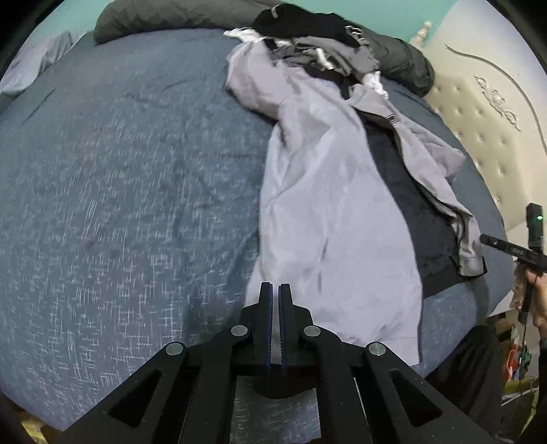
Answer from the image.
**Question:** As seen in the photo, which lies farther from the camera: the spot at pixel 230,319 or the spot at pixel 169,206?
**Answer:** the spot at pixel 169,206

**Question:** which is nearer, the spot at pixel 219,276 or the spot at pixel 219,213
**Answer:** the spot at pixel 219,276

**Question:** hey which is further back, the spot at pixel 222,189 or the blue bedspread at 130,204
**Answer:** the spot at pixel 222,189

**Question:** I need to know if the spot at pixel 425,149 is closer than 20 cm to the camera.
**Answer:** no

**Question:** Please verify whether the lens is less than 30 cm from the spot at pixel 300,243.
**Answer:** yes

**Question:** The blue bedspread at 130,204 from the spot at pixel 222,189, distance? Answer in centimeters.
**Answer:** 10.6 cm

